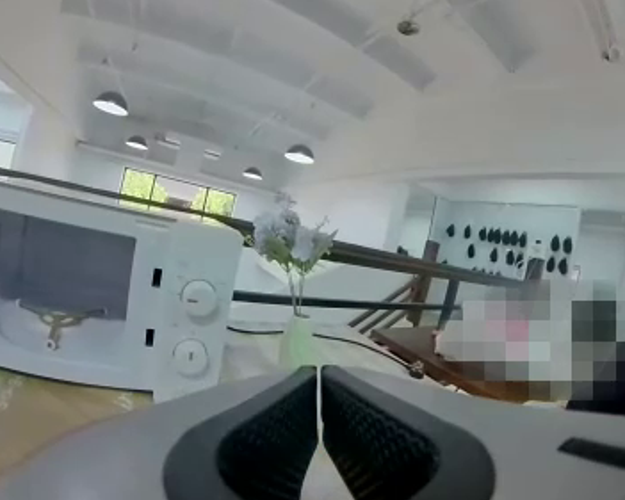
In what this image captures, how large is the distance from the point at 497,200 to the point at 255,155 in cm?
535.9

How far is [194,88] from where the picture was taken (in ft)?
13.81

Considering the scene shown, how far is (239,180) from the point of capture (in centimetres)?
630.3

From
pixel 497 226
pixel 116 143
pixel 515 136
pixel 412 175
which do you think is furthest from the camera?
pixel 116 143

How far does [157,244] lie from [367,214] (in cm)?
470.9

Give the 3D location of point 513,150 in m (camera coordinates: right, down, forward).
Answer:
(2.267, -1.110, 2.509)

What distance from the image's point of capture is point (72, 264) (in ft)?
0.84

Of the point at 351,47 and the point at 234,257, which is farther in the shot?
the point at 351,47

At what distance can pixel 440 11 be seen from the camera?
2060 mm

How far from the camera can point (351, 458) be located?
85mm

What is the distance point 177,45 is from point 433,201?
5.30 meters

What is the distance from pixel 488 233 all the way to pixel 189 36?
19.219ft

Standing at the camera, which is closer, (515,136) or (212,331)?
(212,331)

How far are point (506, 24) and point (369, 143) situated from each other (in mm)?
2810

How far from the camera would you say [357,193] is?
16.661ft

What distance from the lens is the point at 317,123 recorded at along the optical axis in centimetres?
515.9

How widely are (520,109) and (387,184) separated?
2.36 metres

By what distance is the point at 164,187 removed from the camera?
5.88m

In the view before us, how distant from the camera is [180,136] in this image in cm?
543.6

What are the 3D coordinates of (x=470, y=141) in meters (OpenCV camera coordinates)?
(1.996, -1.360, 2.960)

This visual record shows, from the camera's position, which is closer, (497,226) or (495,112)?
(495,112)

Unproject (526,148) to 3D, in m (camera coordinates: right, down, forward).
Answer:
(2.346, -1.099, 2.386)

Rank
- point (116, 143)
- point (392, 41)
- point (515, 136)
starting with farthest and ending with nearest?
point (116, 143)
point (392, 41)
point (515, 136)
